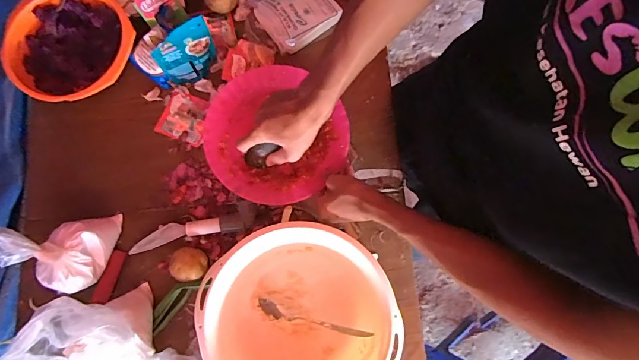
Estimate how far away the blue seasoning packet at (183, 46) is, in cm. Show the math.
Opposite edges: (155, 62), (209, 28)
Actual size across the view ≈ 9.9 cm
Size in pixels = √((209 − 155)² + (62 − 28)²) = 64 px
Focal length ≈ 380 px
Distance = focal length × actual size / size in pixels = 380 × 9.9 / 64 = 58.8 cm
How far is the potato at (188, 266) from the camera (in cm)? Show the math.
Opposite edges: (168, 264), (208, 264)
Actual size across the view ≈ 5.9 cm
Size in pixels = 208 − 168 = 40 px
Distance = focal length × actual size / size in pixels = 380 × 5.9 / 40 = 56.0 cm
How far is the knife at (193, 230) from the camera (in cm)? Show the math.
Opposite edges: (130, 250), (243, 223)
Actual size across the view ≈ 17.9 cm
Size in pixels = √((243 − 130)² + (250 − 223)²) = 116 px
Distance = focal length × actual size / size in pixels = 380 × 17.9 / 116 = 58.6 cm
